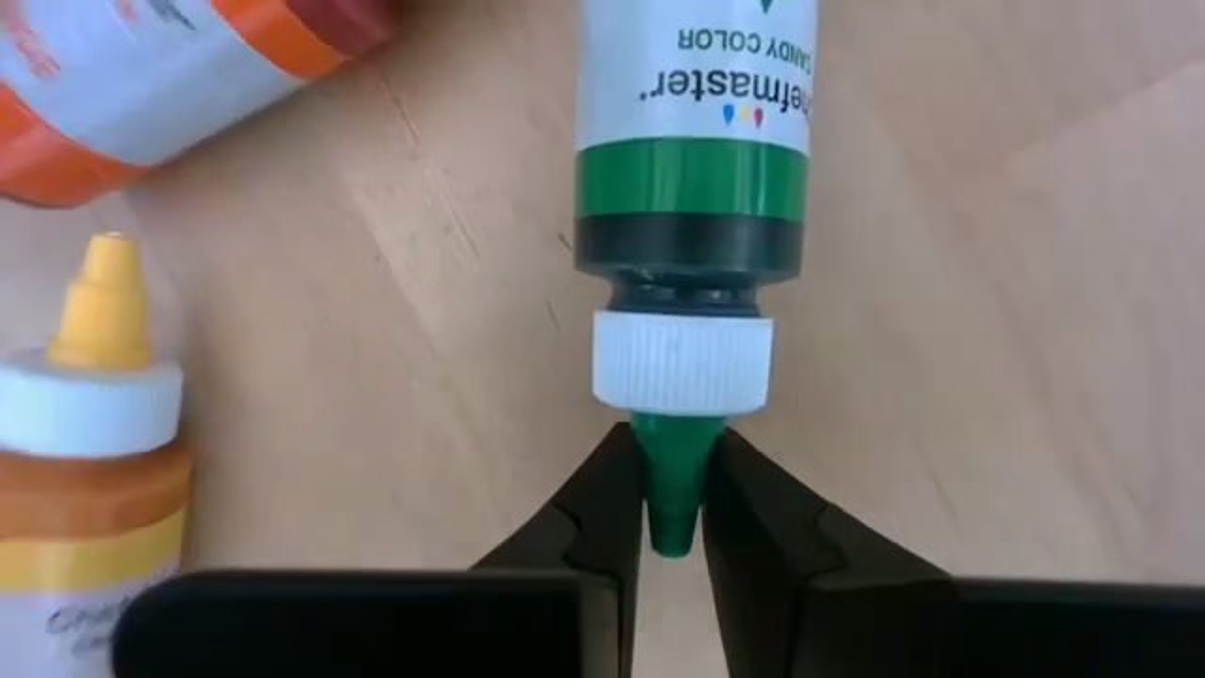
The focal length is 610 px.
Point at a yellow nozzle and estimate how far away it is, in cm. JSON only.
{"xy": [102, 341], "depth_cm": 11.7}
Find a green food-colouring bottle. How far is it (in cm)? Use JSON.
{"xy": [697, 64], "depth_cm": 8.0}
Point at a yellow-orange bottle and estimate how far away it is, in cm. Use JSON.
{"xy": [95, 454], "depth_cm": 11.6}
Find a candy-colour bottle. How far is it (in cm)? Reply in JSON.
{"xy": [132, 74], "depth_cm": 9.8}
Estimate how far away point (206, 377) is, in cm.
13.7
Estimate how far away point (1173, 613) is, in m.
0.035
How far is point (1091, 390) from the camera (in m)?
0.106
